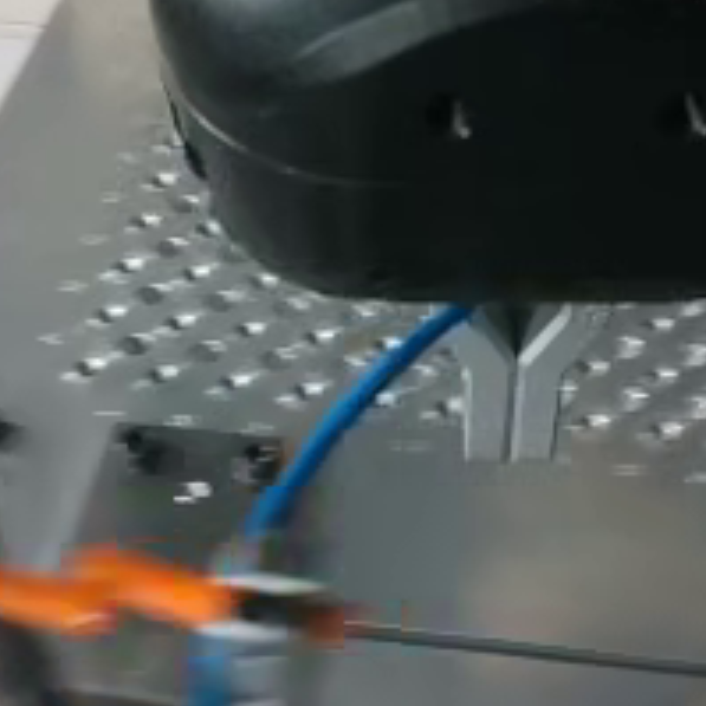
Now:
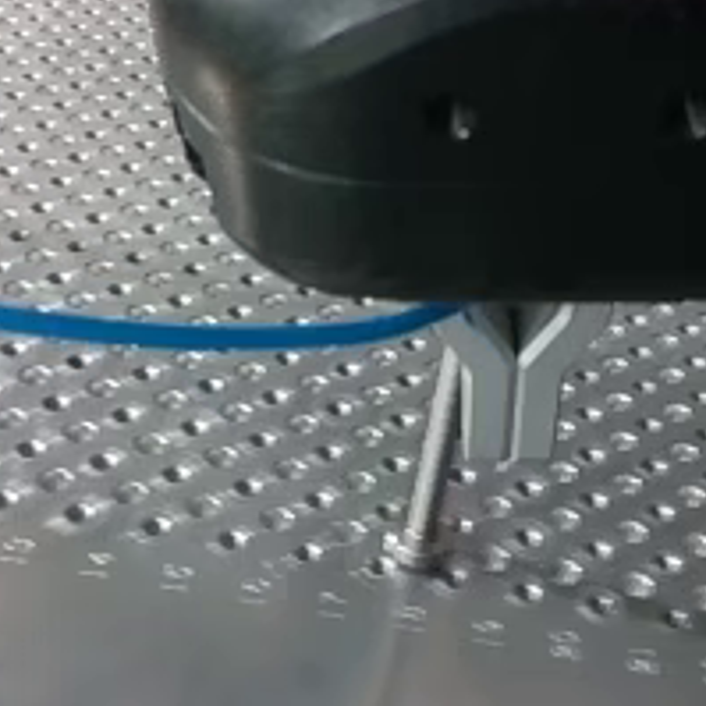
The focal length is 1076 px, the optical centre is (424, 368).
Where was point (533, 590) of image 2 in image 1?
out of view
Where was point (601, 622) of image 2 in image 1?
out of view
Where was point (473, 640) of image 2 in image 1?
out of view
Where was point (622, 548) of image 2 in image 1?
out of view
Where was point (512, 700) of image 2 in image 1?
out of view
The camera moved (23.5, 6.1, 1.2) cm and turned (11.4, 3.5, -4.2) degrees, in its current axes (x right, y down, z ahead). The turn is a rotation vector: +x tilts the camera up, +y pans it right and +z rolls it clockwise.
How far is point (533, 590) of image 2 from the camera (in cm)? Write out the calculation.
In image 1: out of view, so can't triangulate
Estimated depth ≈ 29.0 cm
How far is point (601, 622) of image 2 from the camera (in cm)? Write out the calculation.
In image 1: out of view, so can't triangulate
Estimated depth ≈ 28.4 cm
